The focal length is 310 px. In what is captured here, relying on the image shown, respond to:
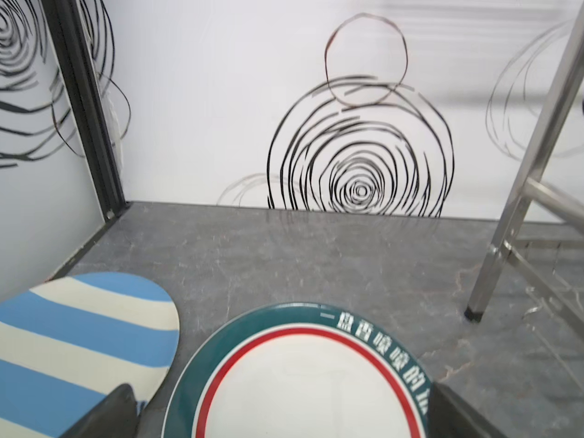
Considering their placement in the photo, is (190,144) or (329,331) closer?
(329,331)

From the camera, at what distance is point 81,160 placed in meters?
0.48

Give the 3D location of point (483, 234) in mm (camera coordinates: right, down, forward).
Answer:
(289, 22, 476)

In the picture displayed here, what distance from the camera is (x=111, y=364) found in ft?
0.85

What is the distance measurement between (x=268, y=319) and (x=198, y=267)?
0.13m

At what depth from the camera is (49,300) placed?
0.31 m

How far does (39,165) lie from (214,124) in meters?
0.25

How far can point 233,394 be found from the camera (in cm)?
24.2

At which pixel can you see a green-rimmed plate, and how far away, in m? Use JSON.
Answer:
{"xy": [303, 399], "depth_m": 0.244}

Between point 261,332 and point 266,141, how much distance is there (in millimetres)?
321

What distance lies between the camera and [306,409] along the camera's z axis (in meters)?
0.24

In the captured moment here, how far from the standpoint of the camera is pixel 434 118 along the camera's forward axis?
494mm

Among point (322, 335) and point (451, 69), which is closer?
point (322, 335)

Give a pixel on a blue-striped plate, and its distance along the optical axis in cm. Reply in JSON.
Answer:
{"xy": [35, 361], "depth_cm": 25.7}

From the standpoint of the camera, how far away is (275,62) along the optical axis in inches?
18.42

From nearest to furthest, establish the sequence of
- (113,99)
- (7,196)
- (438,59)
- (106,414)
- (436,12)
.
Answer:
(106,414), (7,196), (436,12), (438,59), (113,99)

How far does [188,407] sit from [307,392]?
0.09m

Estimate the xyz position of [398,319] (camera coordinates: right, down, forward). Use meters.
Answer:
(0.111, 0.098, 0.327)

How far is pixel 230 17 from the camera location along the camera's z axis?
441 mm
